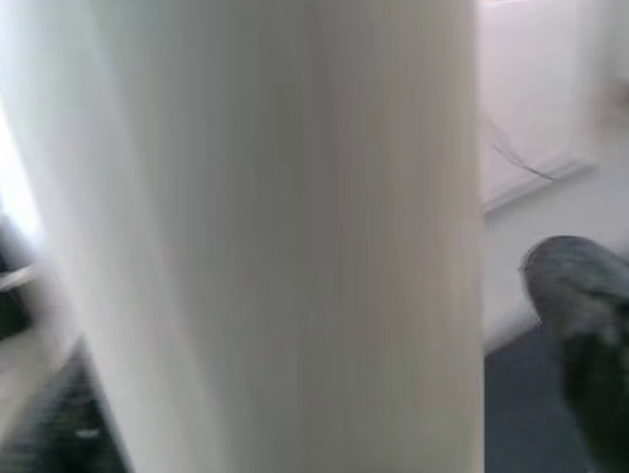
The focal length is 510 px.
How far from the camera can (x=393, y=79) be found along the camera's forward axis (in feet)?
0.16

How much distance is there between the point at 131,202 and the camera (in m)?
0.05

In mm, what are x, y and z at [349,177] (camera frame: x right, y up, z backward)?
(4, 6, -52)

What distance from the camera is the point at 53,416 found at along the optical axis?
0.214 ft

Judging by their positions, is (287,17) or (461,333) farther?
(461,333)

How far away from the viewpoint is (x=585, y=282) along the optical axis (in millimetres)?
77

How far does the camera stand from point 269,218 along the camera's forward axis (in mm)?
53

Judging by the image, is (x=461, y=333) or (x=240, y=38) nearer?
(x=240, y=38)

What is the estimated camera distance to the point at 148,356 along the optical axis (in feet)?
0.21

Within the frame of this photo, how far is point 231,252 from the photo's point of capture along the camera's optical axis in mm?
54

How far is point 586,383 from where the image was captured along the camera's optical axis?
0.225ft

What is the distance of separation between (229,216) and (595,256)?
6.4cm

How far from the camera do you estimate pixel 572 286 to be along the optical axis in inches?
3.04

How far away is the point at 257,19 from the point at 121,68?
0.01 metres

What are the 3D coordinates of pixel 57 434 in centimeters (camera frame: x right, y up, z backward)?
(-3.1, -2.4, -6.4)

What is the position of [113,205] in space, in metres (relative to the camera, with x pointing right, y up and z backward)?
(-0.021, 0.003, -0.055)

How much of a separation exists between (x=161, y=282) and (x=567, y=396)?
0.06 m

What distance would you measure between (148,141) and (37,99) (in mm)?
13

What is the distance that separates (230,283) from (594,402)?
5.1cm
